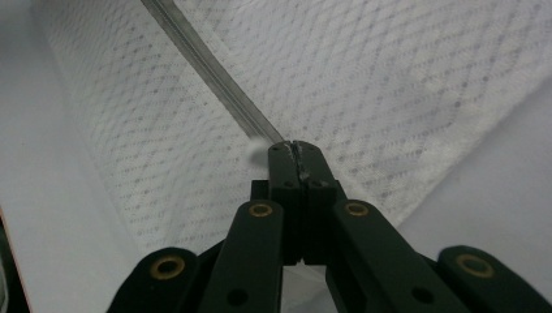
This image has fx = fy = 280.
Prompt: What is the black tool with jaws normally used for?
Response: Gripping and holding objects

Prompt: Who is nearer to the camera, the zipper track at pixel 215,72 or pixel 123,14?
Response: zipper track at pixel 215,72

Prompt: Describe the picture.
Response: A black robotic gripper reaches over white mesh fabric with a grey strip running across it, on a pale surface.

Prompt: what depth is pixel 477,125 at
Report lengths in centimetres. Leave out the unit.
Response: 10.4

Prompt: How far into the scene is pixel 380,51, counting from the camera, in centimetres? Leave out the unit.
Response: 12.4

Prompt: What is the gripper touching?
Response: The end of a grey strip on white mesh

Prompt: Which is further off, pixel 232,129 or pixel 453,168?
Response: pixel 232,129

